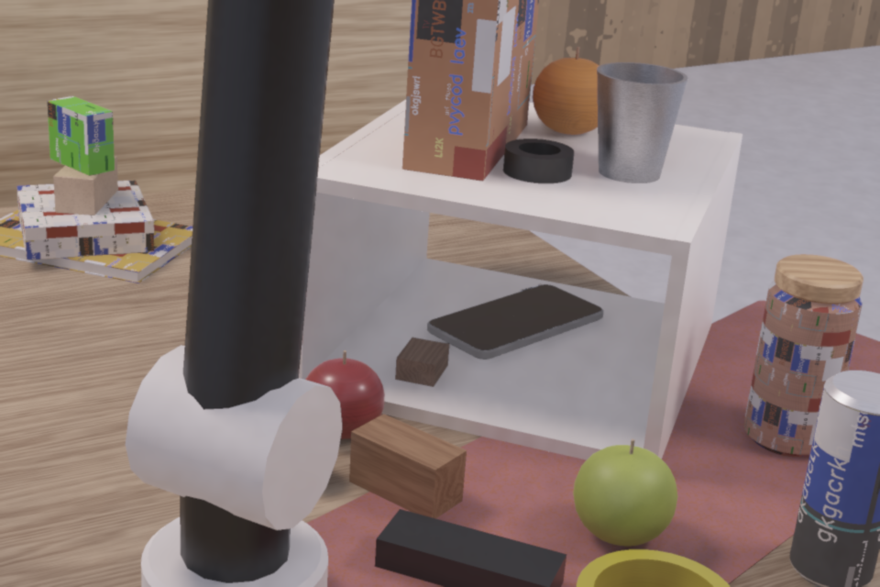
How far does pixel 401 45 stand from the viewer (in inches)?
59.01

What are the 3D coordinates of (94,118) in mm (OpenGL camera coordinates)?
(-318, 161, -1199)

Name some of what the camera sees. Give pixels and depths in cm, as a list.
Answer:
- phone [514, 321]: 112.3 cm
- box [81, 135]: 120.5 cm

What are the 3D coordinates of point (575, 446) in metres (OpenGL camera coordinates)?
(0.099, -0.112, -0.952)

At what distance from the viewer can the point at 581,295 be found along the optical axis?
3.958 feet

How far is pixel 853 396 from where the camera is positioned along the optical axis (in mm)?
779

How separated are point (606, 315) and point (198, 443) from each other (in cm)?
55.4

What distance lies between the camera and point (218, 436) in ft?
2.257

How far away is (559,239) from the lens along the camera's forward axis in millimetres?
3197

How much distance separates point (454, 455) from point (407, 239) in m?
0.368

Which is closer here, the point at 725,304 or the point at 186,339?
the point at 186,339

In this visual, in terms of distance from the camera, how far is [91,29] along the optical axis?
52.16 inches

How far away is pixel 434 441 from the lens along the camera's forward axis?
88.4 centimetres

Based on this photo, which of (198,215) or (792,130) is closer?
(198,215)

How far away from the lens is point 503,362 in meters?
1.067

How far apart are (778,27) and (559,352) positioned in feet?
14.706

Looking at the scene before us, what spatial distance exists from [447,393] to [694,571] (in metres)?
0.280

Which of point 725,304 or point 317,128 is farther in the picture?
point 725,304
